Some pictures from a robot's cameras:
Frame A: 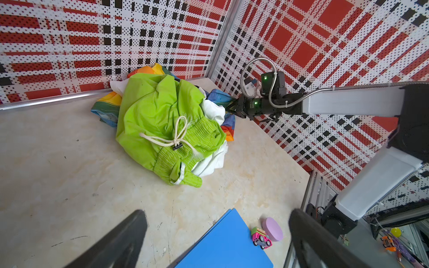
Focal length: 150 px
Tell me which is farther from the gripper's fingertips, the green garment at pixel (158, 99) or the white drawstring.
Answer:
the green garment
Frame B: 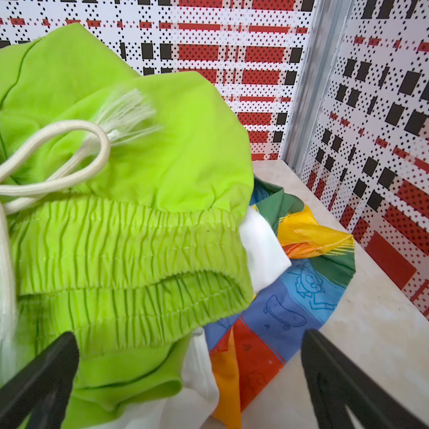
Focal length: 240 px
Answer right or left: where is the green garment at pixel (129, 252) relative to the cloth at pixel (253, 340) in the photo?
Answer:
left
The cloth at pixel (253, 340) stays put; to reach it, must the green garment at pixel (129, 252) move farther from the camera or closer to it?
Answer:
farther
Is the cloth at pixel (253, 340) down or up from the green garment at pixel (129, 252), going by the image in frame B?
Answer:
down
